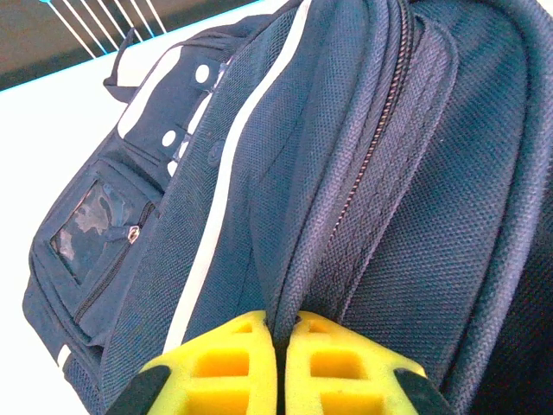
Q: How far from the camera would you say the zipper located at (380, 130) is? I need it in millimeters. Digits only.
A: 85
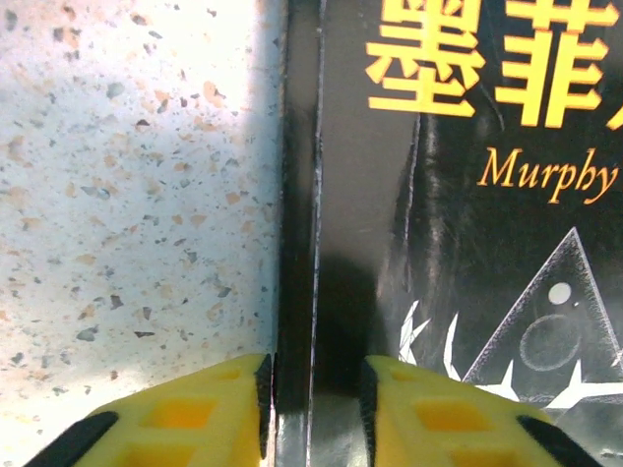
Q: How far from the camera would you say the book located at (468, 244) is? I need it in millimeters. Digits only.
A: 91
